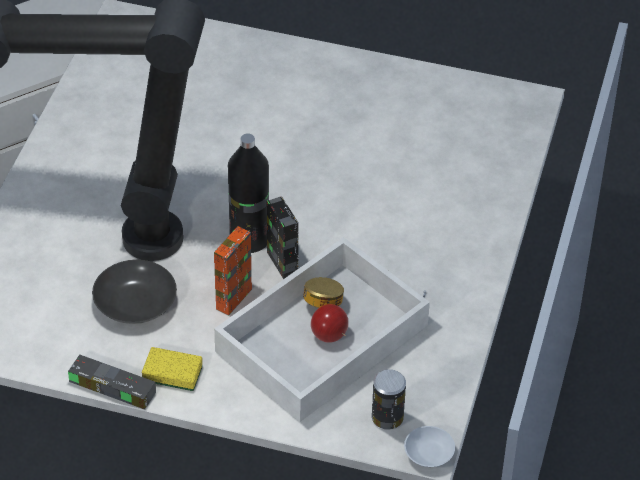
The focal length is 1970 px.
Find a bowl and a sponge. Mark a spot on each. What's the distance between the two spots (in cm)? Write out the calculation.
Bowl: at (429, 446), depth: about 401.1 cm
Sponge: at (172, 368), depth: about 410.6 cm
Difference across the image: about 55.1 cm
Depth difference = 410.6 - 401.1 = 9.5 cm
Straight-line distance = sqrt(difference across the image^2 + depth difference^2) = sqrt(55.1^2 + 9.5^2) = 55.9 cm
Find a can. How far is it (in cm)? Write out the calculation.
Position in the image: (323, 292)
Edges: (304, 292), (343, 292)
Size in the image = 343 - 304 = 39 px
Real size: about 8.3 cm
Distance from the camera = focal length * real size / size in the image = 1970 * 8.3 / 39 = 419.3 cm
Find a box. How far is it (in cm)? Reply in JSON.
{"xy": [233, 270], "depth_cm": 416.8}
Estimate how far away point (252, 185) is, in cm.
421.8
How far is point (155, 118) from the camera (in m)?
4.066
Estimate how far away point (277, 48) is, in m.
4.837
